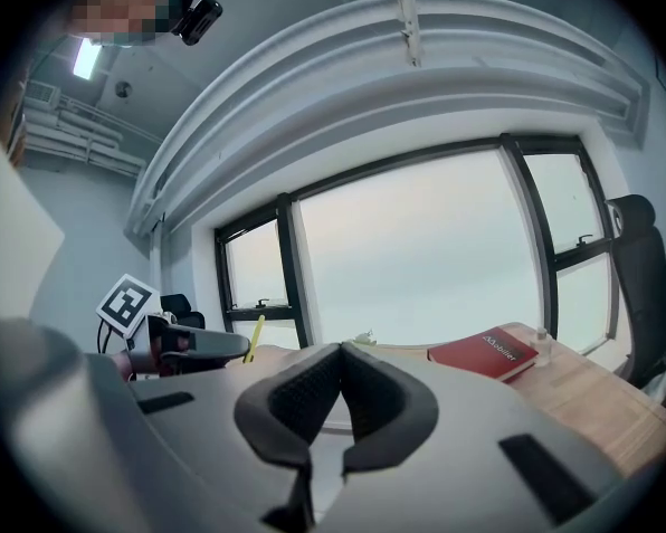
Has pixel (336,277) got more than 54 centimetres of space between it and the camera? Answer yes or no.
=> Yes
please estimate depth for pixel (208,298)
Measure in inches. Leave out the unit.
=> 54.6
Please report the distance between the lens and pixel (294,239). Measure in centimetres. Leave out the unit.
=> 119.8
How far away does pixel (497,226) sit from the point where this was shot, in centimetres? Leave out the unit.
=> 73.5
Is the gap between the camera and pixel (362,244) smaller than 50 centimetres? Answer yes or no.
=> No
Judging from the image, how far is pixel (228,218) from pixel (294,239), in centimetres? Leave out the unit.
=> 75.3
